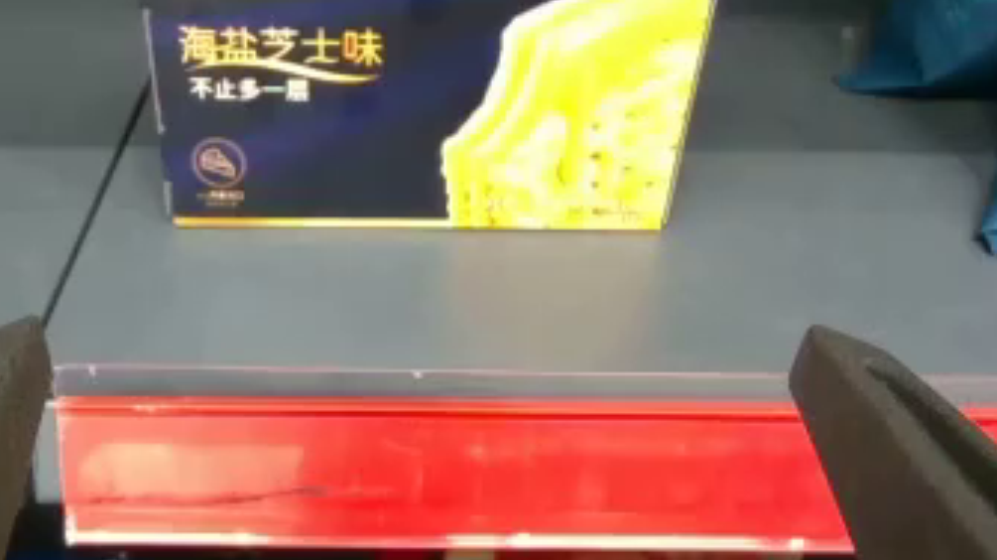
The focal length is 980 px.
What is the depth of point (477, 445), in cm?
27.2
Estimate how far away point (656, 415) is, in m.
0.268
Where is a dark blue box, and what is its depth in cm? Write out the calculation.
Pixel: (427, 43)
Edge pixels: (145, 34), (710, 41)
Size in the image = sqrt((710 - 145)^2 + (41 - 34)^2) = 565 px
Physical size ≈ 17.0 cm
Distance = focal length * physical size / size in the image = 980 * 17.0 / 565 = 29.5 cm
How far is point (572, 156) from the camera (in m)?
0.320
